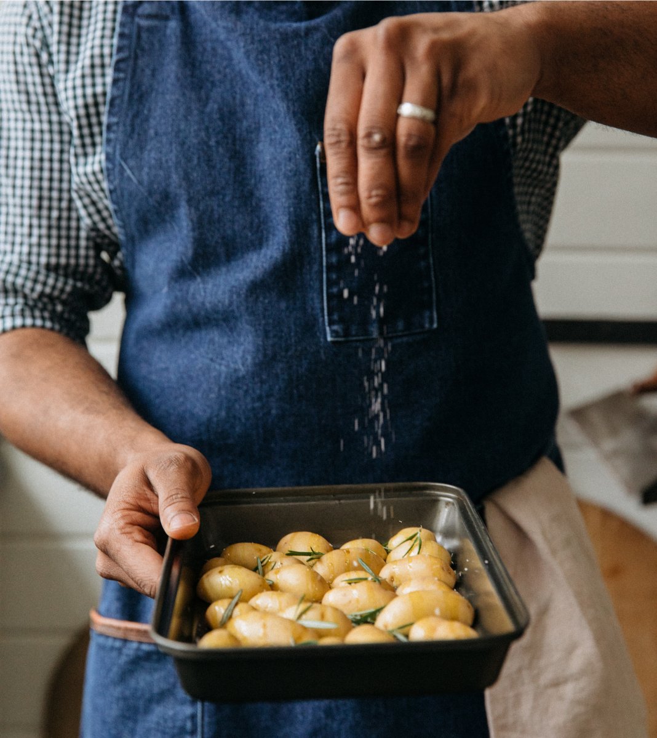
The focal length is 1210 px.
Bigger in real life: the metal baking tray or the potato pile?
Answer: the metal baking tray
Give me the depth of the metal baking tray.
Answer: 0.695m
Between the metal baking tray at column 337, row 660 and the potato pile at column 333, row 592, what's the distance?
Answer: 0.116m
